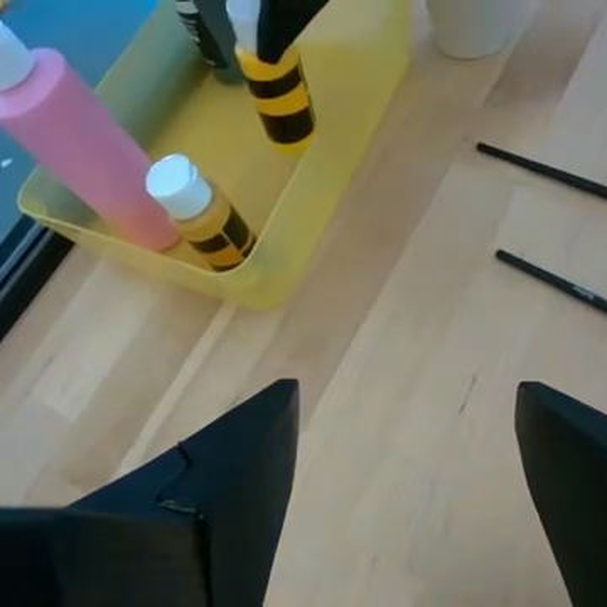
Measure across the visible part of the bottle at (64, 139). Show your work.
Real size ≈ 4.8 cm
Edges: (41, 164), (99, 101)
Size in the image = √((99 - 41)² + (164 - 101)²) = 86 px
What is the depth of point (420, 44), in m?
0.418
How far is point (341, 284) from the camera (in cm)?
34.4
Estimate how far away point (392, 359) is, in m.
0.315
